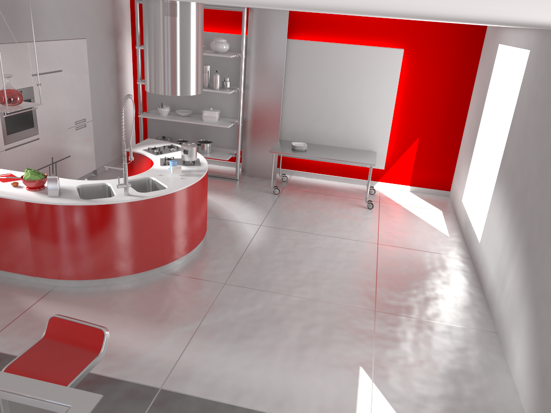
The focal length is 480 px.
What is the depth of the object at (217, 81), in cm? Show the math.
Edge pixels: (216, 70), (216, 90)
Real size ≈ 29.3 cm
Size in pixels = 90 - 70 = 20 px
Distance = focal length · real size / size in pixels = 480 · 29.3 / 20 = 703.2 cm
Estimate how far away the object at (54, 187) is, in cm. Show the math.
Edge pixels: (52, 176), (54, 197)
Real size ≈ 19.0 cm
Size in pixels = √((54 - 52)² + (197 - 176)²) = 21 px
Distance = focal length · real size / size in pixels = 480 · 19.0 / 21 = 434.3 cm
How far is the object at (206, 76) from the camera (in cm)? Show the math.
Edge pixels: (206, 65), (206, 88)
Real size ≈ 34.7 cm
Size in pixels = 88 - 65 = 23 px
Distance = focal length · real size / size in pixels = 480 · 34.7 / 23 = 724.2 cm
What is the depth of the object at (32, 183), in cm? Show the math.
Edge pixels: (21, 179), (46, 180)
Real size ≈ 23.7 cm
Size in pixels = √((46 - 21)² + (180 - 179)²) = 25 px
Distance = focal length · real size / size in pixels = 480 · 23.7 / 25 = 455.0 cm
